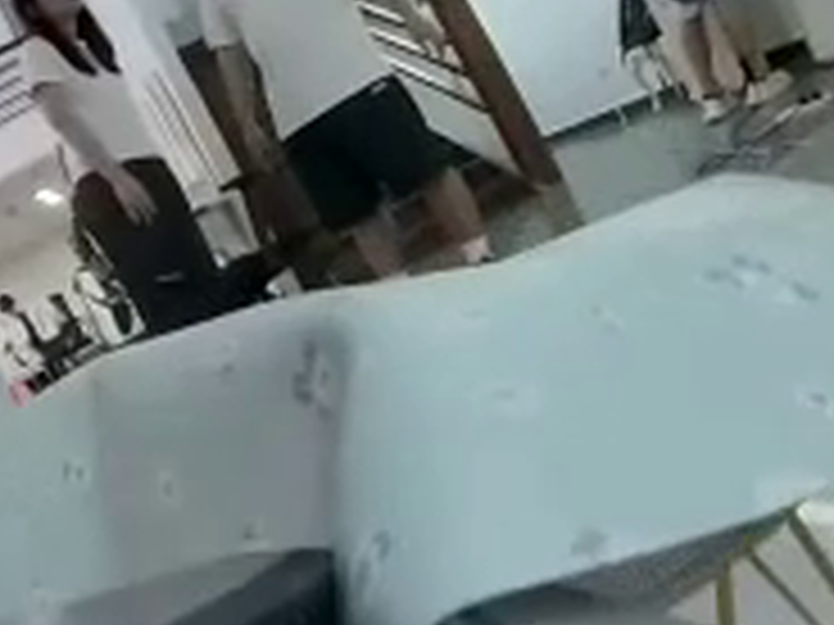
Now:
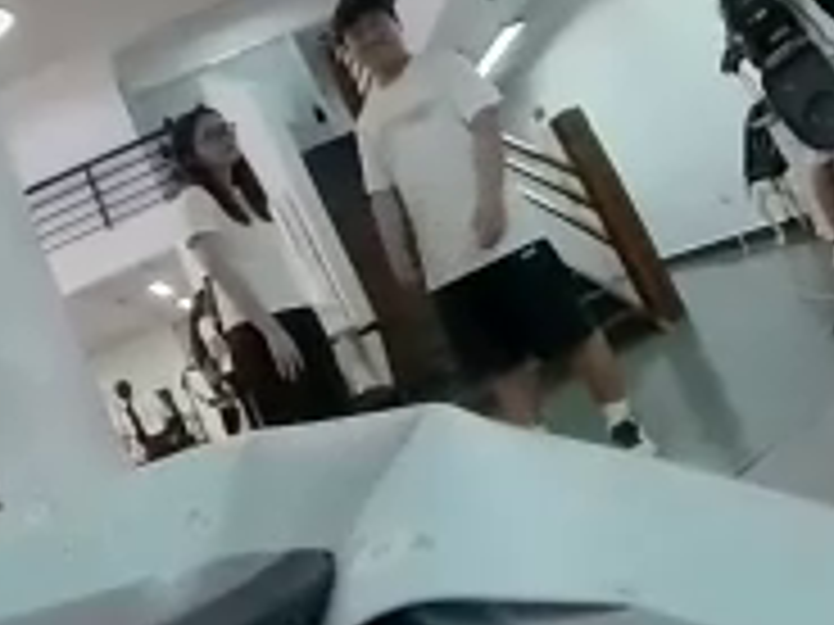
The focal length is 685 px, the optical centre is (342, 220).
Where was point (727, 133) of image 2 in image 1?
[603, 8]
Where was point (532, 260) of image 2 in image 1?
[381, 96]
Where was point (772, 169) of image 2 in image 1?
[646, 35]
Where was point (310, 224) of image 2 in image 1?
[183, 108]
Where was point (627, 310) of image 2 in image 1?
[503, 175]
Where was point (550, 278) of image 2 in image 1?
[401, 115]
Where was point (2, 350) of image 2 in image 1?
out of view
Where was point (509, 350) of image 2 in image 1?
[362, 191]
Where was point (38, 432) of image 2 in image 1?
out of view
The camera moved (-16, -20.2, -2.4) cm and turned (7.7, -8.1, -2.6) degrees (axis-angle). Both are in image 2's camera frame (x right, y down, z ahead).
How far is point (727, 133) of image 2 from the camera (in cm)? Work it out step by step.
Match in image 1: (603, 8)
Lens distortion: too large to triangulate
Depth by eye ≈ 418.0 cm
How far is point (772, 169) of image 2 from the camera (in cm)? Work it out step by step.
Match in image 1: (646, 35)
Lens distortion: too large to triangulate
Depth by eye ≈ 359.6 cm
